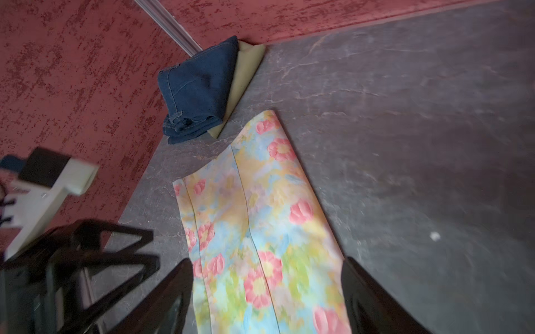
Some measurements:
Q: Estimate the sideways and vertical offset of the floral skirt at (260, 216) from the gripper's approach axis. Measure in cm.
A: 1 centimeter left, 10 centimeters down.
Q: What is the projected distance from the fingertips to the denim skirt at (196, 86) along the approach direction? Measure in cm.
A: 39 centimeters.
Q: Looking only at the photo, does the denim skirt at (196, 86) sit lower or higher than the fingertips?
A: In the photo, the denim skirt at (196, 86) appears higher than the fingertips.
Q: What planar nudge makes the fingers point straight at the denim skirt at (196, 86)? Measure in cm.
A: 16 centimeters left, 4 centimeters up.
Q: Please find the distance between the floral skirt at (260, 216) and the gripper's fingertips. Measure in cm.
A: 18 centimeters.
